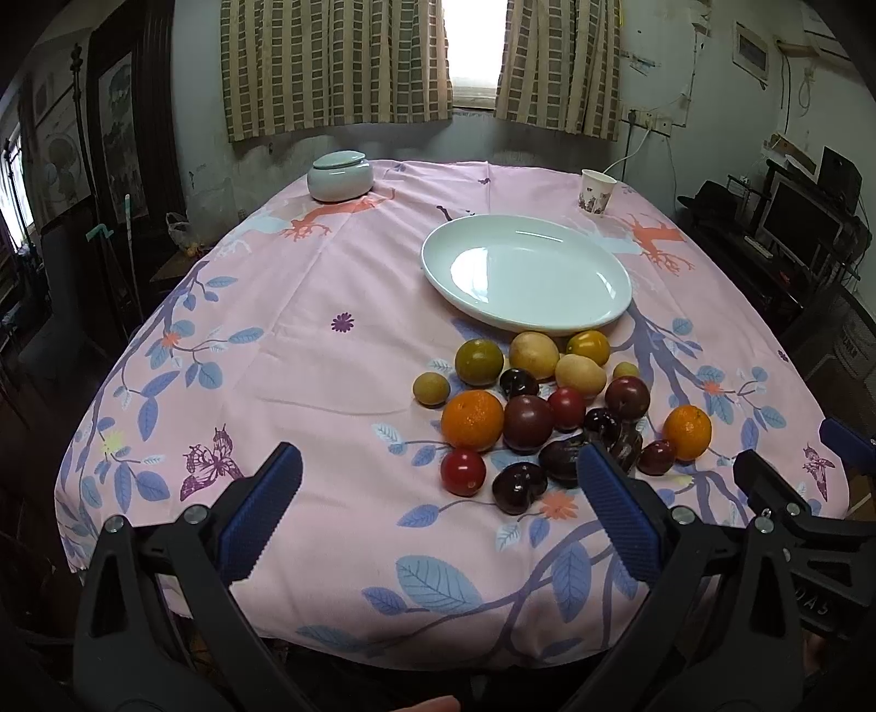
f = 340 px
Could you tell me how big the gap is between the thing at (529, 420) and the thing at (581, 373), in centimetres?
around 3.6 centimetres
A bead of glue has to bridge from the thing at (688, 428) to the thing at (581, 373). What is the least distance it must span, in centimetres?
around 6.3 centimetres
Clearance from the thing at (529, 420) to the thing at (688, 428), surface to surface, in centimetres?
around 10.5 centimetres
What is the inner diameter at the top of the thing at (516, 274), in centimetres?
around 24.6 centimetres
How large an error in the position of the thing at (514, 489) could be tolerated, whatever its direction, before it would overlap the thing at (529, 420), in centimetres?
around 1.8 centimetres
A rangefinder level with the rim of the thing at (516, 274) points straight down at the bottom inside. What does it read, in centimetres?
around 2.9 centimetres
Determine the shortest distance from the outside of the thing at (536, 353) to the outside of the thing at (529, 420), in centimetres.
around 4.0 centimetres
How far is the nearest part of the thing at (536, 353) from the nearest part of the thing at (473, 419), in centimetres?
around 5.5 centimetres
